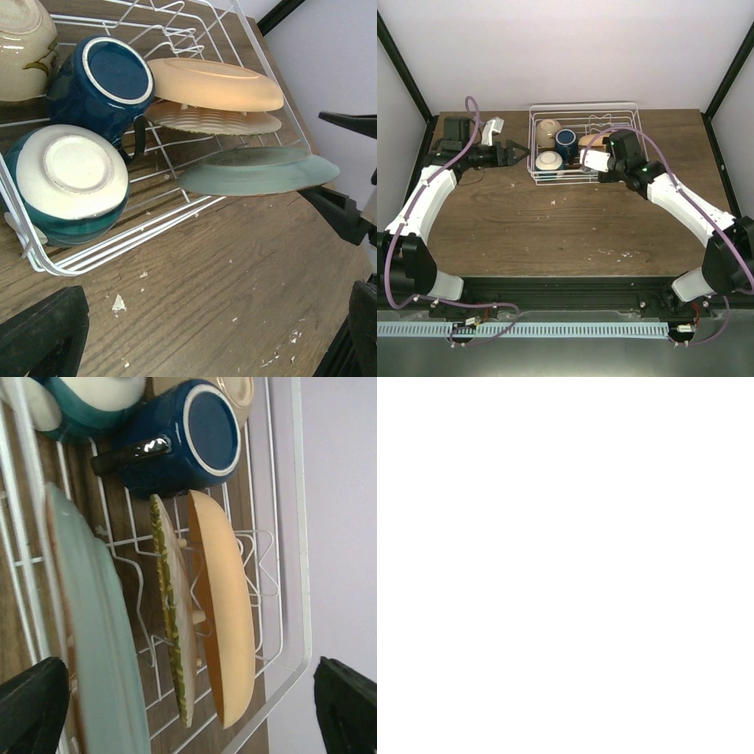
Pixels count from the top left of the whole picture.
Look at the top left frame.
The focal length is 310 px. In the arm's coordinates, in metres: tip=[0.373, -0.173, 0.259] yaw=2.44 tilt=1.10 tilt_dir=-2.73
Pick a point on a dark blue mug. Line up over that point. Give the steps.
Dark blue mug: pixel (107, 75)
Spot straight below the gripper: (30, 336)
Error right in the image ≈ -0.013 m, after correcting for the viewing angle (in raw pixels, the point is right of the landing spot)
Error up in the image ≈ 0.213 m
Image right, in the arm's axes = (cos(yaw), sin(yaw)) = (cos(2.44), sin(2.44)) = (-0.764, 0.645)
Image up, in the arm's axes = (-sin(yaw), cos(yaw)) = (-0.645, -0.764)
Move = error right × image right + error up × image up = -0.013 × (-0.764, 0.645) + 0.213 × (-0.645, -0.764) = (-0.127, -0.171) m
Goal = tip + move = (0.373, -0.173) + (-0.127, -0.171) = (0.246, -0.344) m
Length of the move = √((-0.127)² + (-0.171)²) = 0.213 m
Lined up to begin with (within 0.02 m)? 0.213 ≥ 0.02, so no
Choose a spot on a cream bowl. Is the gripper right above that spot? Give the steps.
Cream bowl: pixel (1, 35)
Spot straight below the gripper: (30, 336)
Error right in the image ≈ -0.096 m
Error up in the image ≈ 0.224 m
Image right, in the arm's axes = (cos(yaw), sin(yaw)) = (cos(2.44), sin(2.44)) = (-0.764, 0.645)
Image up, in the arm's axes = (-sin(yaw), cos(yaw)) = (-0.645, -0.764)
Move = error right × image right + error up × image up = -0.096 × (-0.764, 0.645) + 0.224 × (-0.645, -0.764) = (-0.071, -0.233) m
Goal = tip + move = (0.373, -0.173) + (-0.071, -0.233) = (0.302, -0.406) m
Length of the move = √((-0.071)² + (-0.233)²) = 0.244 m
Lined up (within 0.02 m)? 0.244 ≥ 0.02, so no
